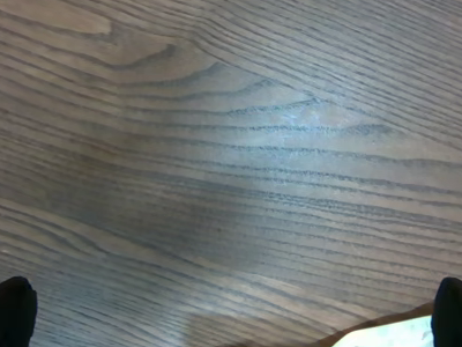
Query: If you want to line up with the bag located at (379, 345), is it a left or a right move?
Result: Right.
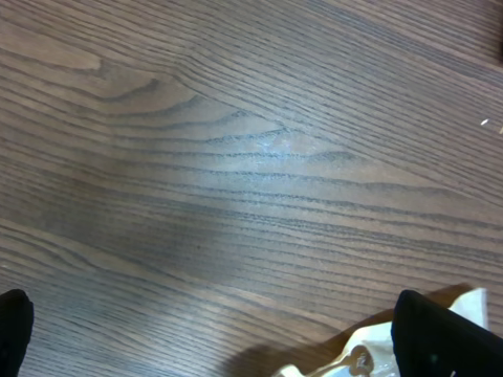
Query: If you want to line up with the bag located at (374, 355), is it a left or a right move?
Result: Right.
